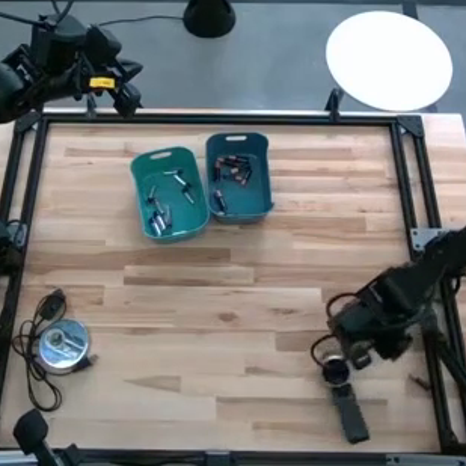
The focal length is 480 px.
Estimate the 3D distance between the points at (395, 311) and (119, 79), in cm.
57.9
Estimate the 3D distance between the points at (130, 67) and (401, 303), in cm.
59.6
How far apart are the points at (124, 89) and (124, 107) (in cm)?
2.9
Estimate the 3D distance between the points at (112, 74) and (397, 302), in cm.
58.2
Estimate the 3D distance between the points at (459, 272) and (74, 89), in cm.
76.6
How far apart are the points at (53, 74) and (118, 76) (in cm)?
11.3
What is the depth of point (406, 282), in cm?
73.2
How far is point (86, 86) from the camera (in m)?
0.78
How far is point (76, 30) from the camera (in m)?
0.69
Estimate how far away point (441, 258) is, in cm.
70.8
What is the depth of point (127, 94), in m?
0.77
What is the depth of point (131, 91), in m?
0.78
